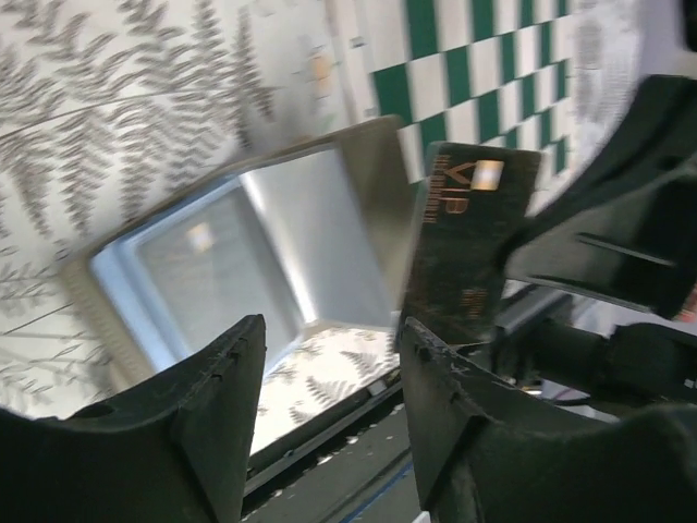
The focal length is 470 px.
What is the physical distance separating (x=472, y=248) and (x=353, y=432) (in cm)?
18.4

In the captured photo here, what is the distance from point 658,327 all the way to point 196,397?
1.581ft

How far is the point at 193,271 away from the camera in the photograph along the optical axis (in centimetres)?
18.9

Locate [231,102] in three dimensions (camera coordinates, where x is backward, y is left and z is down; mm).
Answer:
(-204, 52, -69)

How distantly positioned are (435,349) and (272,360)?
0.450ft

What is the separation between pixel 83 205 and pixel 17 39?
5.5 centimetres

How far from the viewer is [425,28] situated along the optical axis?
0.958 ft

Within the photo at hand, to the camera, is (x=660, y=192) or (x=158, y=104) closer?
(x=158, y=104)

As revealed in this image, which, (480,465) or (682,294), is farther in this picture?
(682,294)

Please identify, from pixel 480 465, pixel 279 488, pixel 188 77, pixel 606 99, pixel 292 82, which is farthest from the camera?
pixel 606 99

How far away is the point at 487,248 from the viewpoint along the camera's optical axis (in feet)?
0.61

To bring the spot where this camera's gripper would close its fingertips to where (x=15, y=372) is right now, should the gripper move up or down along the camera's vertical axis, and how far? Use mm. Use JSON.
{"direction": "down", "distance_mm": 19}

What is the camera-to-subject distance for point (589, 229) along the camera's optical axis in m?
0.20

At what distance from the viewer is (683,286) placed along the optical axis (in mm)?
204

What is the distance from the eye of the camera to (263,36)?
0.21 metres

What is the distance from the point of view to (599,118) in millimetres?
560

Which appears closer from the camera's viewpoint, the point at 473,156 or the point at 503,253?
the point at 473,156

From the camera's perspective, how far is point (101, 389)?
0.18 m

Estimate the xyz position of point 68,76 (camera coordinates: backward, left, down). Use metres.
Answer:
(-0.157, 0.096, -0.063)

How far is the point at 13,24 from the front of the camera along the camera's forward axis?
5.66 inches

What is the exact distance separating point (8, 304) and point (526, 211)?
0.632 feet

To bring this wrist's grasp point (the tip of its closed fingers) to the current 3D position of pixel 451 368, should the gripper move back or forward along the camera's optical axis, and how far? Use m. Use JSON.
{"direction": "back", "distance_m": 0.051}

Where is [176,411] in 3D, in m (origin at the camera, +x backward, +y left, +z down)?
(-0.072, 0.027, 0.023)

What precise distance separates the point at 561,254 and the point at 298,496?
0.21m

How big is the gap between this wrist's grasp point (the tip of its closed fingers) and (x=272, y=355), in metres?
0.09

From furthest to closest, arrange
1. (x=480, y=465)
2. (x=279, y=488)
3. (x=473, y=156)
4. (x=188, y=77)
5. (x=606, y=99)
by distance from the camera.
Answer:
(x=606, y=99) > (x=279, y=488) > (x=188, y=77) > (x=473, y=156) > (x=480, y=465)

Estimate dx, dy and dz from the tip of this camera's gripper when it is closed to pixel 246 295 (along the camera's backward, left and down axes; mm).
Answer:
(-62, 40, -5)
